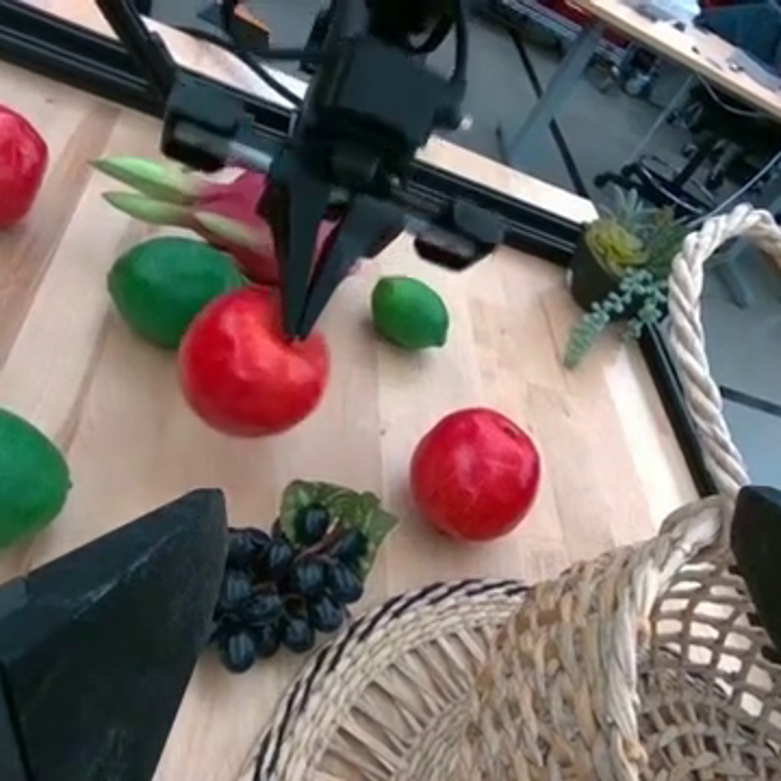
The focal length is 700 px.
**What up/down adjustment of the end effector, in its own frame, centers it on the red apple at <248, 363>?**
0.052m down

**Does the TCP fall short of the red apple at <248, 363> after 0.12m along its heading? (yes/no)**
yes

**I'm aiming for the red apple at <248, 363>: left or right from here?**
left

